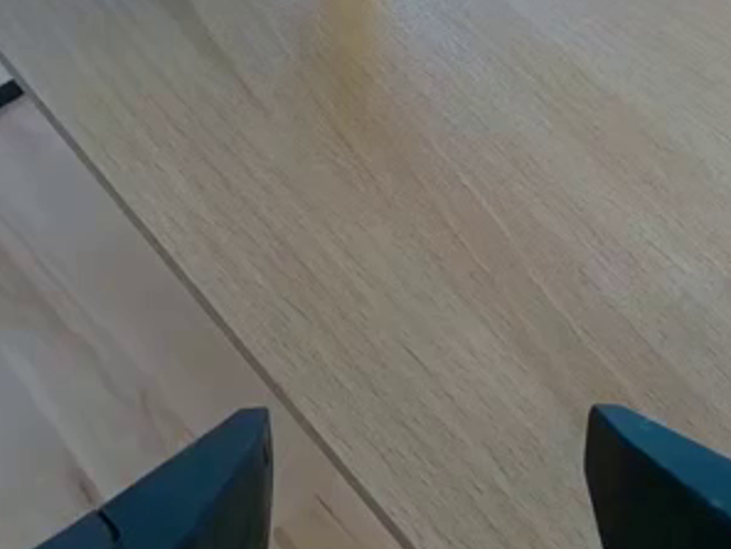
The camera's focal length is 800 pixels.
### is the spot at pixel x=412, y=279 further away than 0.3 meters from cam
No

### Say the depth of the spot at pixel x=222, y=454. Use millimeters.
~87 millimeters

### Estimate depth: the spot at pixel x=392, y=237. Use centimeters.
~21.6 centimeters

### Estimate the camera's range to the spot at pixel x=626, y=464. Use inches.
~3.6 inches

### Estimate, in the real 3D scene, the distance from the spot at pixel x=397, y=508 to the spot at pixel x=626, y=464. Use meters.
~0.099 meters

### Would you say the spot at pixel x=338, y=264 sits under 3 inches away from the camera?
No

